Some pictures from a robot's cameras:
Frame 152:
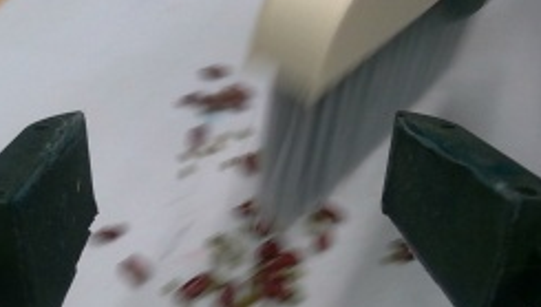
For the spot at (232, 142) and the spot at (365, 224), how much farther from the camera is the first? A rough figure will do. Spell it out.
four centimetres

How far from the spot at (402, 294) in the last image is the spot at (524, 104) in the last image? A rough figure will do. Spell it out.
thirteen centimetres

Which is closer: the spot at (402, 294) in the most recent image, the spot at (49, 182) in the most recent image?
the spot at (49, 182) in the most recent image

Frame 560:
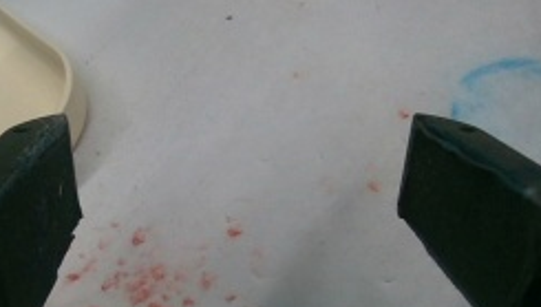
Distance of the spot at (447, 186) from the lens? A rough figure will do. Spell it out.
ten centimetres

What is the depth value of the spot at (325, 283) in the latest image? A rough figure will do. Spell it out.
fourteen centimetres

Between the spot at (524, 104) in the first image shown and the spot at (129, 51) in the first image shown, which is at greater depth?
the spot at (129, 51) in the first image shown

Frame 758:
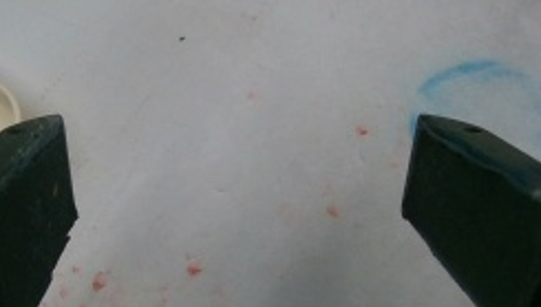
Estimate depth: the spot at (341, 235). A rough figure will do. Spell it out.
fourteen centimetres

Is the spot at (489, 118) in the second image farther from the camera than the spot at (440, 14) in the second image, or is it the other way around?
the spot at (440, 14) in the second image

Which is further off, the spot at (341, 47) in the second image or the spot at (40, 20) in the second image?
the spot at (40, 20) in the second image

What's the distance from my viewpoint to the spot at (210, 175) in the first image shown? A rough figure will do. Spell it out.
twenty-six centimetres

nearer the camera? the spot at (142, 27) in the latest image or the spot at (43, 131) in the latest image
the spot at (43, 131) in the latest image

